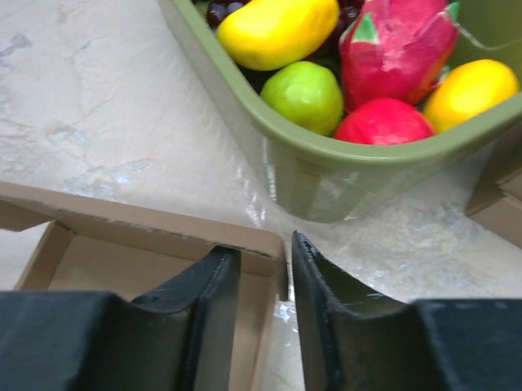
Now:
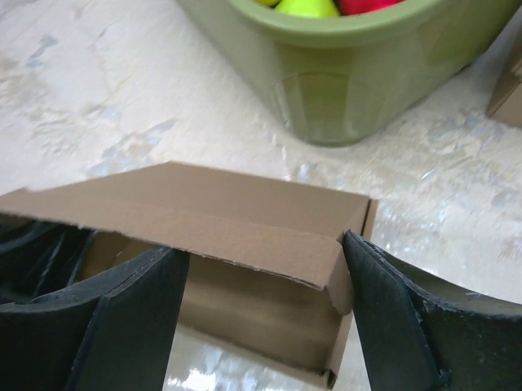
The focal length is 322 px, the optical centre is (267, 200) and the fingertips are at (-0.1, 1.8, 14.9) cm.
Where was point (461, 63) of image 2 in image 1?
[447, 164]
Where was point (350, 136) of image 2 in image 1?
[332, 217]
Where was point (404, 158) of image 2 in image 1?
[383, 245]
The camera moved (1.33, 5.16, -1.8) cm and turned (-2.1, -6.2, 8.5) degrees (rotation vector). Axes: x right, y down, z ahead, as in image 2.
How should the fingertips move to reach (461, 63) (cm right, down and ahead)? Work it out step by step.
Match in image 1: (447, 164)
Lens distortion: small
Without the rotation = (447, 164) rotated by (2.1, 6.2, -8.5) degrees = (488, 118)
Disparity in y = 118 − 63 = 55 px
Pixels from centre = 118 − 200 = -82 px
Depth = (focal length × move down − pixels from centre × move ahead) ÷ disparity = (322 × 5.16 − (-82) × (-1.8)) ÷ 55 = (1661.52 − 147.6) ÷ 55 = 1513.92 ÷ 55 = 27.5 cm
Right of the camera ≈ 16.8 cm
Down from the camera ≈ -11.9 cm
From the fingertips = (right, down, depth) − fingertips = (16.8, -11.9, 27.5) − (-0.1, 1.8, 14.9) = (16.9, -13.7, 12.6) cm
Is that point where the fingertips would close? no
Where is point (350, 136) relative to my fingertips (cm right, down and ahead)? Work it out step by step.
Match in image 1: (332, 217)
Lens distortion: small
Without the rotation = (332, 217) rotated by (2.1, 6.2, -8.5) degrees = (370, 193)
Disparity in y = 193 − 136 = 57 px
Pixels from centre = 193 − 200 = -7 px
Depth = (focal length × move down − pixels from centre × move ahead) ÷ disparity = (322 × 5.16 − (-7) × (-1.8)) ÷ 57 = (1661.52 − 12.6) ÷ 57 = 1648.92 ÷ 57 = 28.9 cm
Right of the camera = (x − centre x) × depth ÷ focal length = (350 − 267) × 28.9 ÷ 322 = 7.4 cm
Down from the camera = (y − centre y) × depth ÷ focal length = (136 − 200) × 28.9 ÷ 322 = -5.7 cm
From the fingertips = (right, down, depth) − fingertips = (7.4, -5.7, 28.9) − (-0.1, 1.8, 14.9) = (7.5, -7.5, 14.0) cm
Is that point where the fingertips would close? no
